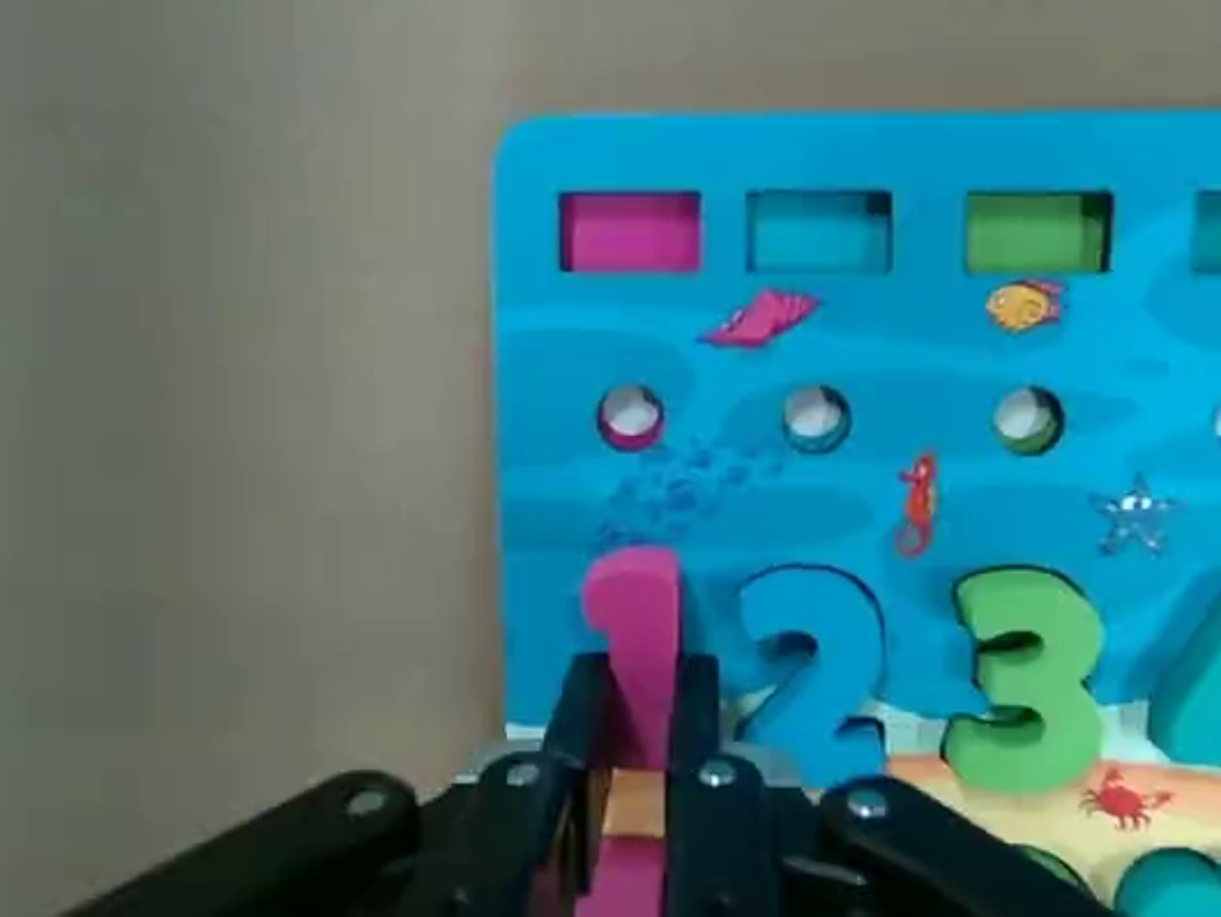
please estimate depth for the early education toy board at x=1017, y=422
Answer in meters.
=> Roughly 0.160 m from the viewpoint.
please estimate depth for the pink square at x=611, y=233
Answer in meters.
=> Roughly 0.159 m from the viewpoint.
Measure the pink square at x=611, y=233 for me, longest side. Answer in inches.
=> Estimated 1.0 in.
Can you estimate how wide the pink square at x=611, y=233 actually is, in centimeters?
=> Approximately 1.3 cm.
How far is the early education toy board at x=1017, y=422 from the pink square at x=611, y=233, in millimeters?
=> Roughly 80 mm in a straight line.
